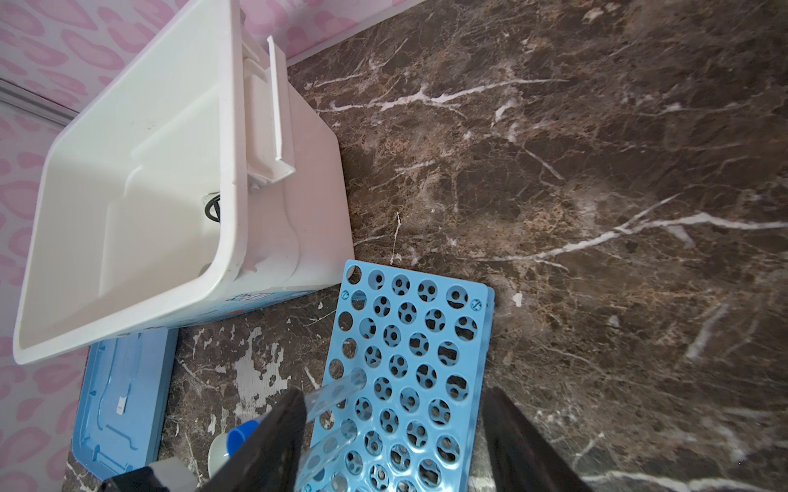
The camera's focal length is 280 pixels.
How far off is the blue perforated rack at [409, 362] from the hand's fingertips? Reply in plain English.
125 millimetres.
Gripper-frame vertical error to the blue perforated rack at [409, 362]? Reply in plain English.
It's 83 millimetres down in the gripper's frame.
